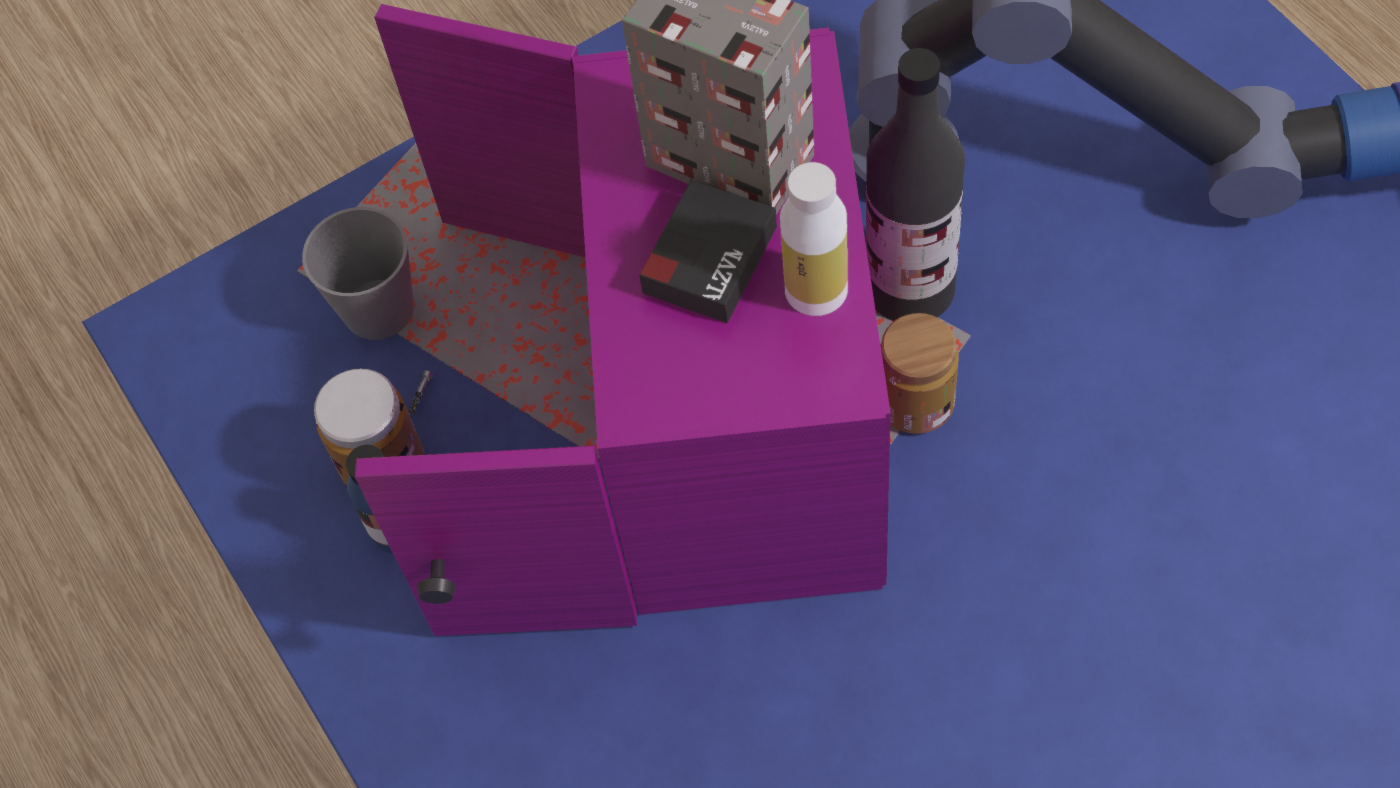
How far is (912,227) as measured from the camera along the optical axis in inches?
60.79

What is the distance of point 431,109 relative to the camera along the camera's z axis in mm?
1598

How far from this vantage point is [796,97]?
132.8 centimetres

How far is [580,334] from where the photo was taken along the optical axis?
5.548 feet

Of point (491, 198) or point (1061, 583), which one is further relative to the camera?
point (491, 198)

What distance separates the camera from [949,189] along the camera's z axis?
1514 mm

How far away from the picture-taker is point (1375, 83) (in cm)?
285.9

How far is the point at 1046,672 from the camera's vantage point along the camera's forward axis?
1.516 metres

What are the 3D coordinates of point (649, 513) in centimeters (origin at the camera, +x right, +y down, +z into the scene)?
(-3.6, 8.5, 140.5)

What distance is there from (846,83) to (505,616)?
23.68 inches

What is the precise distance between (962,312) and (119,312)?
2.413 ft

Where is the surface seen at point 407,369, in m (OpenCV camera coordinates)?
(-0.250, -0.021, 1.689)

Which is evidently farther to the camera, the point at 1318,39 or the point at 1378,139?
the point at 1318,39

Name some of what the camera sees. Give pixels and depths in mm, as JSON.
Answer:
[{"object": "box", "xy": [708, 251], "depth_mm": 1353}]

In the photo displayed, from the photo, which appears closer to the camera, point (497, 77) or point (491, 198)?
point (497, 77)

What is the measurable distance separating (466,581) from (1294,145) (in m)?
0.759

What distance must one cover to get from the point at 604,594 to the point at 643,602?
0.173 feet

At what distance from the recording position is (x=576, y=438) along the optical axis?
1.642 m
